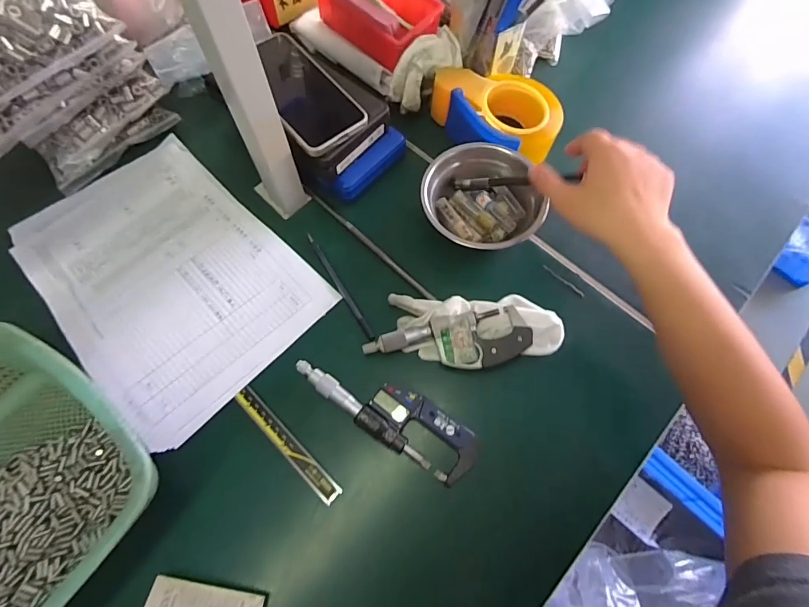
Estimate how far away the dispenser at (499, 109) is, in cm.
51.2
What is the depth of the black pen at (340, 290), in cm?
45.9
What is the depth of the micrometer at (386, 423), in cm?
40.3
